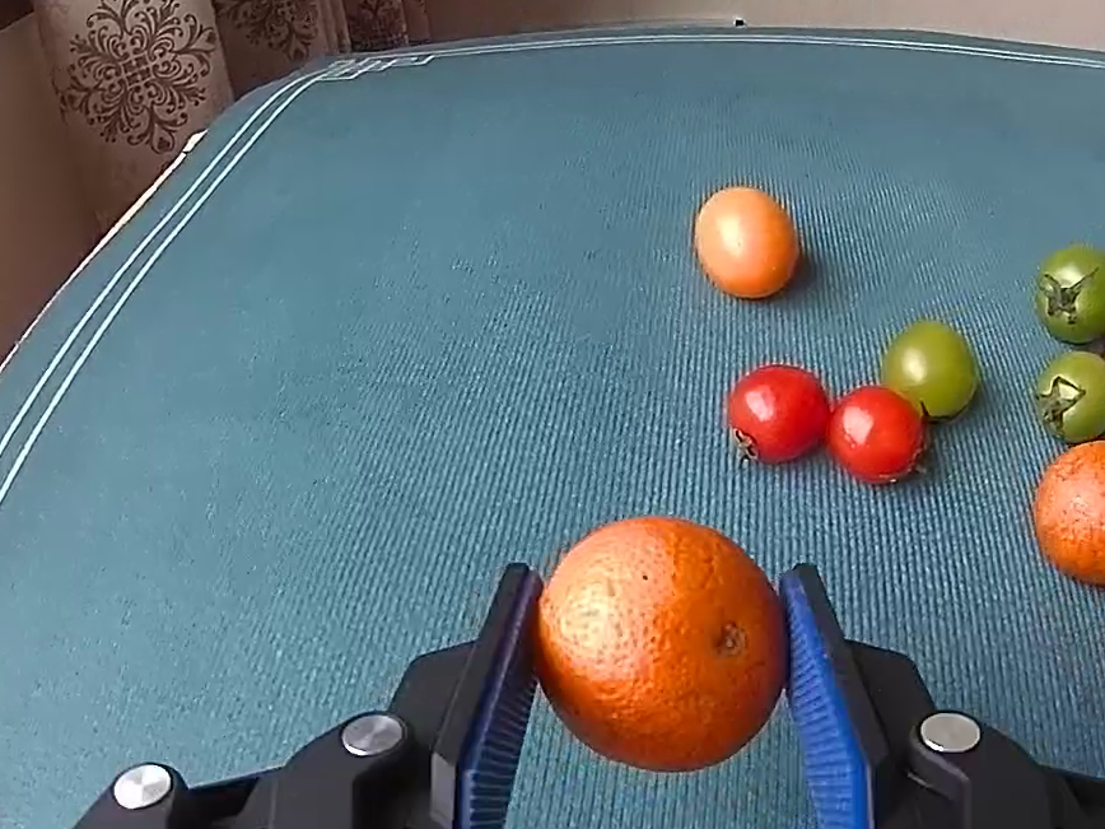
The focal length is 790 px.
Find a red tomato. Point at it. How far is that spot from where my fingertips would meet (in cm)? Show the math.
Where the fingertips would meet: pixel (653, 597), depth ≈ 13.1 cm
Red tomato: pixel (779, 410), depth ≈ 21.4 cm
Forward = object depth - fingertip depth = 21.4 - 13.1 = 8.3 cm
Right of the fingertips ≈ 3.4 cm
Down from the fingertips ≈ -3.0 cm
Distance = sqrt(forward^2 + right^2 + down^2) = sqrt(8.3^2 + 3.4^2 + (-3.0)^2) = 9.5 cm
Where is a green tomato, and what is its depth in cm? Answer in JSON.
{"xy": [928, 364], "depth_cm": 22.2}
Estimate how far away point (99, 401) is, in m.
0.249
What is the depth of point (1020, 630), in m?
0.182
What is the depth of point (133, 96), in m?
0.494
